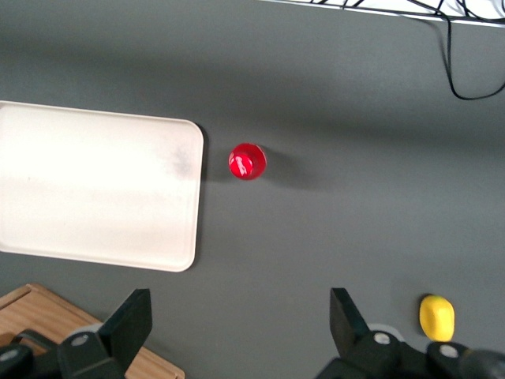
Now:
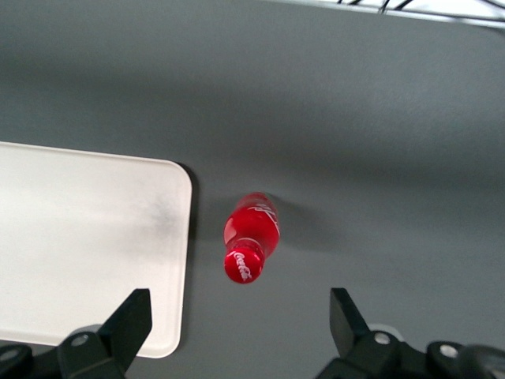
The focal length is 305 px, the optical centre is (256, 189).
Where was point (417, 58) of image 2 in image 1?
[369, 42]
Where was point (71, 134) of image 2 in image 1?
[112, 101]
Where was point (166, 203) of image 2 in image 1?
[184, 153]
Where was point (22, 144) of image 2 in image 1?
[75, 109]
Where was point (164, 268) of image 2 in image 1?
[182, 203]
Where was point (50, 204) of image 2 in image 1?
[96, 155]
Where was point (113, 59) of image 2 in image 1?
[144, 44]
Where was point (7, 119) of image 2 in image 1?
[64, 90]
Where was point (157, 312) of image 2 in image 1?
[177, 237]
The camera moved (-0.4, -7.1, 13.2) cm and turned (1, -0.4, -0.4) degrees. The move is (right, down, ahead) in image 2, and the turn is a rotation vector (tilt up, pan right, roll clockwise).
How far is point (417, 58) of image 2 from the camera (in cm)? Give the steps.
Same point in image 1: (369, 42)
Lens distortion: small
With the camera's turn undone = (369, 42) rotated by (-1, 0.4, 0.4) degrees = (371, 49)
Shift in x = 371 - 417 = -46 px
Pixels from centre = 371 - 256 = 115 px
Depth = (focal length × move right - pixels from centre × move ahead) / shift = (305 × (-0.4) - 115 × 13.2) / (-46) = (-122 - 1518) / (-46) = -1640 / (-46) = 35.7 cm
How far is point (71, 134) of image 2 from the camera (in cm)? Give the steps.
Same point in image 1: (112, 101)
Lens distortion: small
With the camera's turn undone = (112, 101) rotated by (-1, 0.4, 0.4) degrees = (116, 106)
Shift in x = 116 - 71 = 45 px
Pixels from centre = 116 - 256 = -140 px
Depth = (focal length × move right - pixels from centre × move ahead) / shift = (305 × (-0.4) - (-140) × 13.2) / 45 = (-122 - (-1848)) / 45 = 1726 / 45 = 38.4 cm
